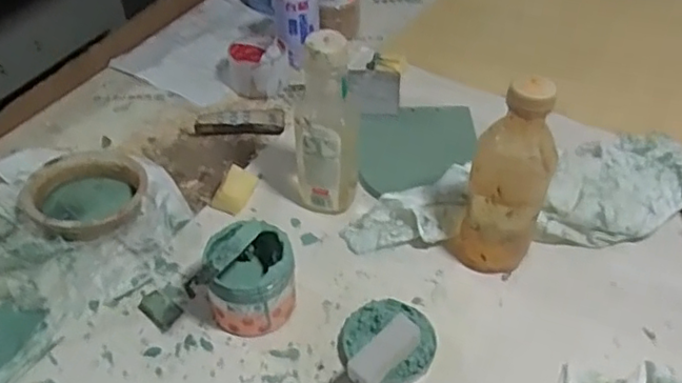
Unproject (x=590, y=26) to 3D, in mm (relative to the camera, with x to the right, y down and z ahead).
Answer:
(372, -245, 990)

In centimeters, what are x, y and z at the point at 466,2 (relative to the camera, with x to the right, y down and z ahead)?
(19.9, -29.9, 105.5)

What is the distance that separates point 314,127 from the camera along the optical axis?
0.659m

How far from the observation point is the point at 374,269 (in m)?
0.681

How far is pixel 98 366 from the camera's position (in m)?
0.594

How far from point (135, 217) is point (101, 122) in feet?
0.690

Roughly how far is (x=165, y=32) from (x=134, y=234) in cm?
42.4

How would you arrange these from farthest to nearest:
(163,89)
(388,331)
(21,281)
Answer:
1. (163,89)
2. (21,281)
3. (388,331)

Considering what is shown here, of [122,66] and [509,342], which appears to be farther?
[122,66]

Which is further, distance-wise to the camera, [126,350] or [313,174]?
[313,174]

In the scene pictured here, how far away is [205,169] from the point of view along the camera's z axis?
2.694ft

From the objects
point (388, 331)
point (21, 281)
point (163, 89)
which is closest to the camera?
point (388, 331)

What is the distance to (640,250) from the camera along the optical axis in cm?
70.1

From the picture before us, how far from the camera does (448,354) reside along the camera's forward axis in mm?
612

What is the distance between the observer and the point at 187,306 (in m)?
0.645

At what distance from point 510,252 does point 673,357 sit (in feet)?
0.559

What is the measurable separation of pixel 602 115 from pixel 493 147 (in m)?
0.348

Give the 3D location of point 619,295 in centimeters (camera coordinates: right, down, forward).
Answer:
(27.7, 10.3, 66.2)

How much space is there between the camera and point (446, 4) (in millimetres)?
1049

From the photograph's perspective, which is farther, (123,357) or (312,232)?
(312,232)

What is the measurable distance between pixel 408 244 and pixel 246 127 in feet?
0.935

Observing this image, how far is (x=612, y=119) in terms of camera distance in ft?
2.842

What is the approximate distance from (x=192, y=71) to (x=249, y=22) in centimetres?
15.0
